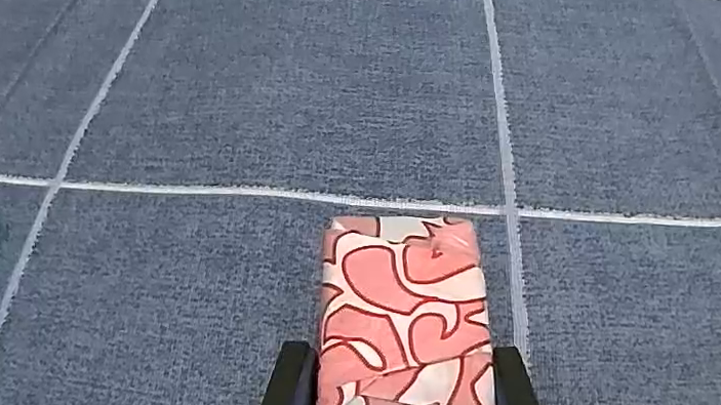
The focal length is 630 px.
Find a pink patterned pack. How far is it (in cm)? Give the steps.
Position in the image: (407, 386)
Endpoints: (320, 345), (490, 345)
Size in the image = 490 - 320 = 170 px
Actual size ≈ 3.0 cm
Depth = focal length * actual size / size in the image = 630 * 3.0 / 170 = 11.1 cm
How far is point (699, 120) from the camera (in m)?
0.184
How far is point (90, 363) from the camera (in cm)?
12.9
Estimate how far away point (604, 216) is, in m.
0.159
